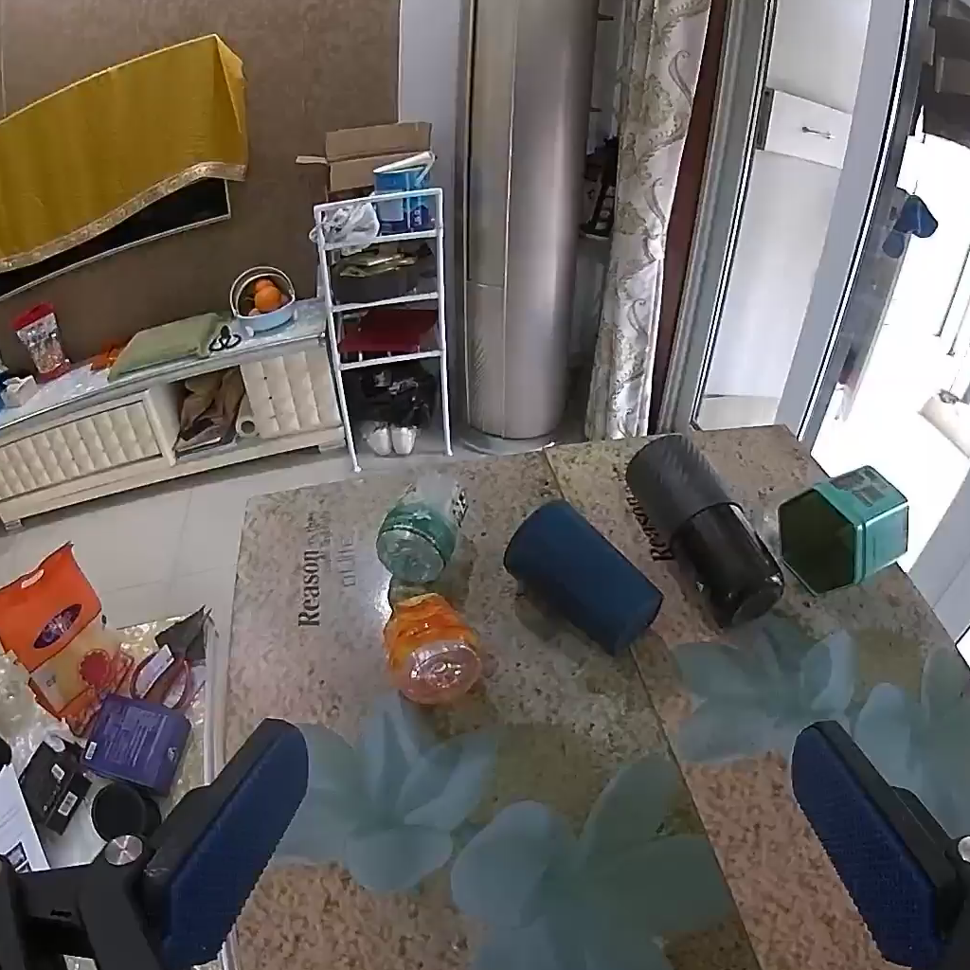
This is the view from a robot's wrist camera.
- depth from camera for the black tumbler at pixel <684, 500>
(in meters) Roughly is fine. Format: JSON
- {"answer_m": 0.48}
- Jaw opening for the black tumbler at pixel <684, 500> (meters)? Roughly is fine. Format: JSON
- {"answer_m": 0.07}
